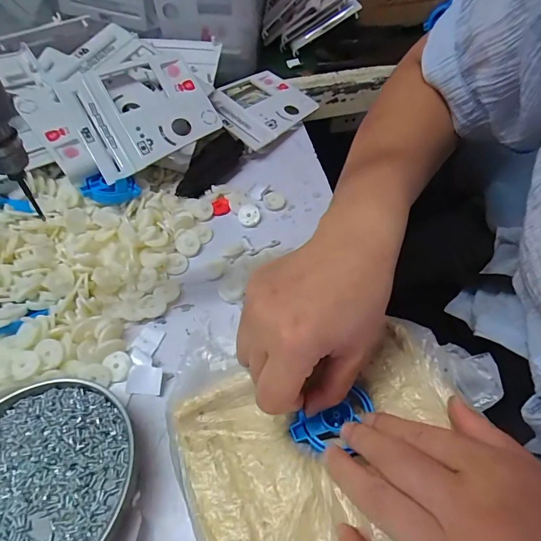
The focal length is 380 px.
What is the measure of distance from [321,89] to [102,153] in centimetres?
32.1

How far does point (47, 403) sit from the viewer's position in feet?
0.908

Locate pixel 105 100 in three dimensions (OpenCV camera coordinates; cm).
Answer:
(-17.2, -17.7, 39.9)

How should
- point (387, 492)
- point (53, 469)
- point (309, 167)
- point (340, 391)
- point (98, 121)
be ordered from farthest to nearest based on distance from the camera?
1. point (309, 167)
2. point (98, 121)
3. point (53, 469)
4. point (340, 391)
5. point (387, 492)

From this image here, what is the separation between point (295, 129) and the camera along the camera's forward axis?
19.76 inches

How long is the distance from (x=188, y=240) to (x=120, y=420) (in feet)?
0.581

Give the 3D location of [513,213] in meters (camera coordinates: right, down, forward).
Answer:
(0.496, -0.117, 0.782)

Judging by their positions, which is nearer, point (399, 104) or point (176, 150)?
point (399, 104)

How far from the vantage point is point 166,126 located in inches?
16.08

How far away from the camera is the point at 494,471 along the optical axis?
6.65 inches

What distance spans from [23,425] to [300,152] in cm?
39.1

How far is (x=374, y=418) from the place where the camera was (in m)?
0.235

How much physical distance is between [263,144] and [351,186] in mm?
229

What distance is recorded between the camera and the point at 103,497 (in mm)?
245

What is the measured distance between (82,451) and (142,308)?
118 millimetres

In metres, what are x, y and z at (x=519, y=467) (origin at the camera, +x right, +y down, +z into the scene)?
(0.110, 0.087, 0.169)

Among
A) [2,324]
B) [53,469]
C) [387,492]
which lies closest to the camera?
[387,492]

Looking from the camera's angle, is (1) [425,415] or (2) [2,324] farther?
(2) [2,324]

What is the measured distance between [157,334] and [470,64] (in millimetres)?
316

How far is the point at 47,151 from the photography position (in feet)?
1.265

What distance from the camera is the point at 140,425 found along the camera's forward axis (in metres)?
0.283

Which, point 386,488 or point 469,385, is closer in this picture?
point 386,488

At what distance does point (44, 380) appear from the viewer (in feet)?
0.937
